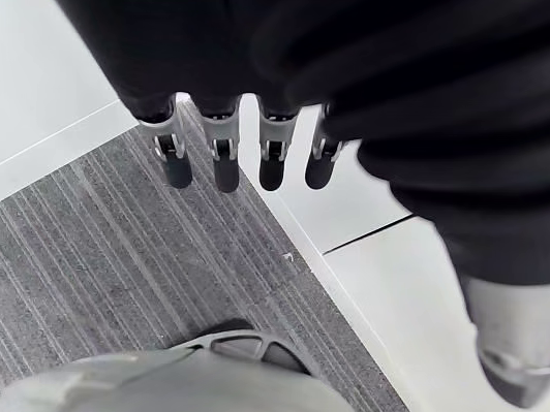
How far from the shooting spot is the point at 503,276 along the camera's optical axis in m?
0.080

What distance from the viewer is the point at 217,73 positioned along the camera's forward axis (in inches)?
2.99

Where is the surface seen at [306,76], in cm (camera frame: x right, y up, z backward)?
(0.6, 2.7, -6.7)

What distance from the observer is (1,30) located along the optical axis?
309 mm

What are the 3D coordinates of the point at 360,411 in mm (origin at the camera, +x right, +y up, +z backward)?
(160, -386, -576)

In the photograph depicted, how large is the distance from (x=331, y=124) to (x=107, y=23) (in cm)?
5.1

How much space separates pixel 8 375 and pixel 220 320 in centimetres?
36.8

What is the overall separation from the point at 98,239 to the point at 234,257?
25.2 cm

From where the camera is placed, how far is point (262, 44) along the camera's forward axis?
6.3 cm

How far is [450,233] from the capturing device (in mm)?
77

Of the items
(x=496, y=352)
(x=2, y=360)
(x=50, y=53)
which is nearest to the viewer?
(x=496, y=352)

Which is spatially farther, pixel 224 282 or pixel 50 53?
pixel 224 282

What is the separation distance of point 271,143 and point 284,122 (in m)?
0.014

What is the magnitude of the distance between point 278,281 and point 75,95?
44.9 cm

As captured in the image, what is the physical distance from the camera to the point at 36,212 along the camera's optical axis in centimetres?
56.2

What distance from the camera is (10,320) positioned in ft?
1.701

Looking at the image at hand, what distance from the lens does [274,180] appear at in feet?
0.590

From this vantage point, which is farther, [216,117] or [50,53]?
[50,53]

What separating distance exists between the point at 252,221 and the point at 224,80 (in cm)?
54.5

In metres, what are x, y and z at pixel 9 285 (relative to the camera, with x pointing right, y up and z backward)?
(-0.469, -0.140, -0.530)

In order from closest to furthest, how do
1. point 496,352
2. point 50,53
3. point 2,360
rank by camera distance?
point 496,352
point 50,53
point 2,360

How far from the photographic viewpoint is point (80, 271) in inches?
21.72

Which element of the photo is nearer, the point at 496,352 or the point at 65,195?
the point at 496,352
